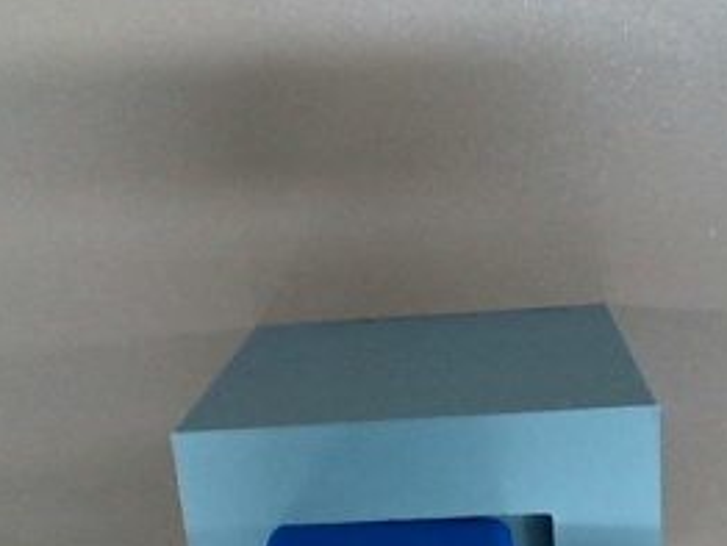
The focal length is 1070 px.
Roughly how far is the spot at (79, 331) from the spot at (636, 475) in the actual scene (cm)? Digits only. 15.3
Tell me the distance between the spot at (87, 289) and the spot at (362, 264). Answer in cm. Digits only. 7.0
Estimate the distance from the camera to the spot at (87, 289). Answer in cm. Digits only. 27.7
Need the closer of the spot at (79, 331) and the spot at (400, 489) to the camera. spot at (400, 489)
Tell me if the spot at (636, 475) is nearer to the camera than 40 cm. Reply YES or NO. YES.
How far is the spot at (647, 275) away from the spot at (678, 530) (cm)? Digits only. 7.0
